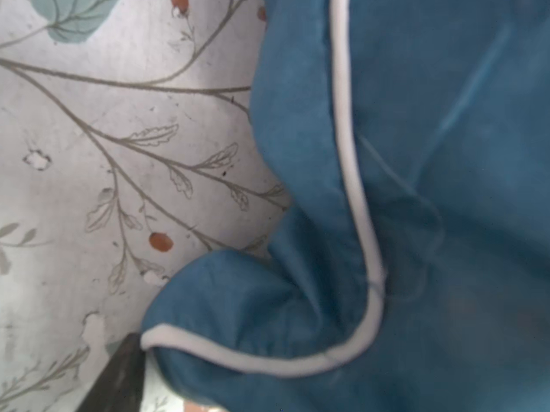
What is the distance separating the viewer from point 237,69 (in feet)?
0.302

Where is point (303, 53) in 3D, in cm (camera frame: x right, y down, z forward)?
(0.6, -3.1, 6.4)

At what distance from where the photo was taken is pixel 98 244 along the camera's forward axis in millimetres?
82

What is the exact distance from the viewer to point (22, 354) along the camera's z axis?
0.077m

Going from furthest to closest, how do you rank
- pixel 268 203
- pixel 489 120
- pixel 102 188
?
pixel 268 203 > pixel 102 188 > pixel 489 120

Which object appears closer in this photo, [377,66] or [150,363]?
[377,66]

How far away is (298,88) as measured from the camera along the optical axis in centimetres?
6.7

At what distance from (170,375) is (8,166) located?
75mm

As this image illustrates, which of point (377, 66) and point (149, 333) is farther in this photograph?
point (149, 333)

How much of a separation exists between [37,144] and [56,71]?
0.81 inches

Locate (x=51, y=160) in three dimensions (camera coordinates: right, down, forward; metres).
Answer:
(-0.065, -0.012, 0.073)

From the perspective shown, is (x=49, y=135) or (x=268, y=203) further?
(x=268, y=203)

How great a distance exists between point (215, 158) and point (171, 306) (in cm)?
4.6

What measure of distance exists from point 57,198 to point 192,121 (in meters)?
0.046

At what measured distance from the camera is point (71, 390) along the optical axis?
0.279 ft

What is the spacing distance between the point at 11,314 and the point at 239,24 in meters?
0.109

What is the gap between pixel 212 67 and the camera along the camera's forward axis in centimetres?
8.8

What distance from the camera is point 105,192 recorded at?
81mm

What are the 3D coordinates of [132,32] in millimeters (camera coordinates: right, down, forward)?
(-43, -49, 77)

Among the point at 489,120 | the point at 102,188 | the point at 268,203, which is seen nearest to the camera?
the point at 489,120

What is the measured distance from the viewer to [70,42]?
0.231 ft

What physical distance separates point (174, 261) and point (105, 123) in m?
0.047

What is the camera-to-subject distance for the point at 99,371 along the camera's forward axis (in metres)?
0.088
